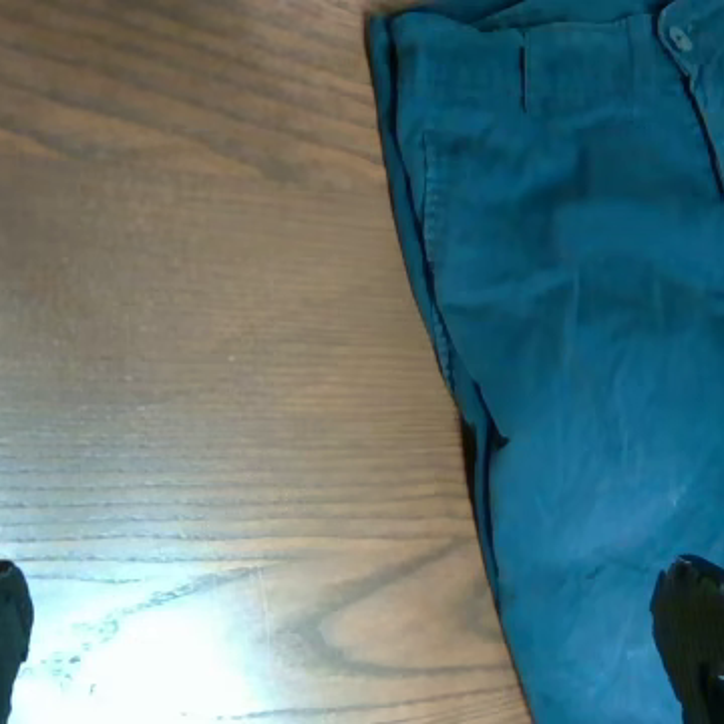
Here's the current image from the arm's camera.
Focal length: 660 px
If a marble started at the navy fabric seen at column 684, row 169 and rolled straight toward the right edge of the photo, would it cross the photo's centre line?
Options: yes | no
no
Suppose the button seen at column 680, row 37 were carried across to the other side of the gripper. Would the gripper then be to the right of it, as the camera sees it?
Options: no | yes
yes
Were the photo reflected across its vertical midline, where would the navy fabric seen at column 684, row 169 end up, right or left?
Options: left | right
left
